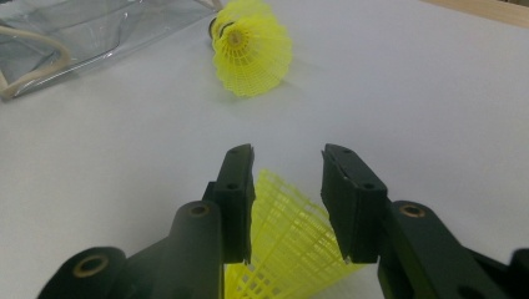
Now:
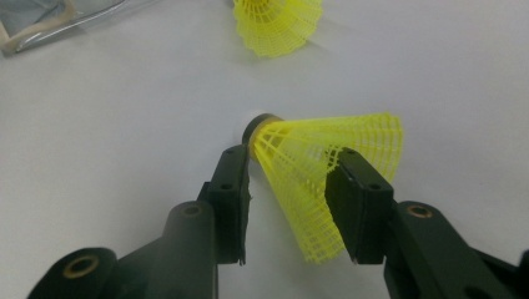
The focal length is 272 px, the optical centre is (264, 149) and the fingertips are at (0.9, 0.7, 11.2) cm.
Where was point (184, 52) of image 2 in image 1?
[170, 94]
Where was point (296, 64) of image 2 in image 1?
[271, 102]
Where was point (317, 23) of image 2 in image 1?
[290, 63]
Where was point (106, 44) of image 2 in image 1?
[99, 87]
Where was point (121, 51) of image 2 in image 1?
[113, 94]
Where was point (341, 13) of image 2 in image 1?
[311, 53]
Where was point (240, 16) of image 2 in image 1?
[220, 62]
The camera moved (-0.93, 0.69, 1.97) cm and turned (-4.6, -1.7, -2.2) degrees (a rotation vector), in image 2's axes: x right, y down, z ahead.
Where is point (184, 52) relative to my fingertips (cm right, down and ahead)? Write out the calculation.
In image 1: (170, 94)
Lens distortion: small
Corrected for the turn = (170, 94) rotated by (4.6, 1.7, 2.2) degrees = (180, 68)
Disparity in y = 68 - 52 = 16 px
Pixels from centre = 68 - 149 = -81 px
Depth = (focal length * move down - pixels from centre * move ahead) / disparity = (272 * 0.69 - (-81) * 1.97) / 16 = (187.68 - (-159.57)) / 16 = 347.25 / 16 = 21.7 cm
Right of the camera = (x - centre x) * depth / focal length = (184 - 264) * 21.7 / 272 = -6.4 cm
Down from the camera = (y - centre y) * depth / focal length = (52 - 149) * 21.7 / 272 = -7.7 cm
From the fingertips = (right, down, depth) - fingertips = (-6.4, -7.7, 21.7) - (0.9, 0.7, 11.2) = (-7.3, -8.4, 10.5) cm
Would the fingertips close on that exact spot? no
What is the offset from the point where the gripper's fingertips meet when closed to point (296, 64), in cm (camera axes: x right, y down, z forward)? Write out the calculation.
In image 1: (271, 102)
Lens distortion: small
Corrected for the turn = (271, 102) rotated by (4.6, 1.7, 2.2) degrees = (282, 80)
Disparity in y = 80 - 64 = 16 px
Pixels from centre = 80 - 149 = -69 px
Depth = (focal length * move down - pixels from centre * move ahead) / disparity = (272 * 0.69 - (-69) * 1.97) / 16 = (187.68 - (-135.93)) / 16 = 323.61 / 16 = 20.2 cm
Right of the camera = (x - centre x) * depth / focal length = (296 - 264) * 20.2 / 272 = 2.4 cm
Down from the camera = (y - centre y) * depth / focal length = (64 - 149) * 20.2 / 272 = -6.3 cm
From the fingertips = (right, down, depth) - fingertips = (2.4, -6.3, 20.2) - (0.9, 0.7, 11.2) = (1.5, -7.0, 9.0) cm
Would the fingertips close on that exact spot? no
